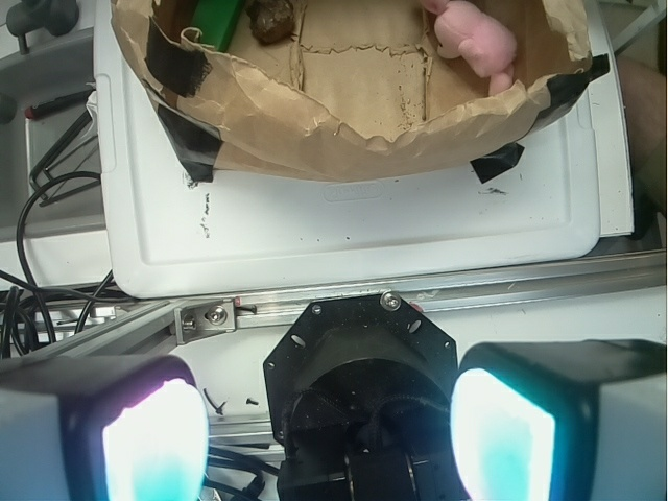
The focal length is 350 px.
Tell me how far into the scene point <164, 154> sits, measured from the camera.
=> around 27.7 centimeters
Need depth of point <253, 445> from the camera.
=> around 27.0 centimeters
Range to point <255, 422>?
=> around 27.0 centimeters
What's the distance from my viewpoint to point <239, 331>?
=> around 27.8 centimeters
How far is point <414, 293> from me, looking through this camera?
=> around 27.8 centimeters
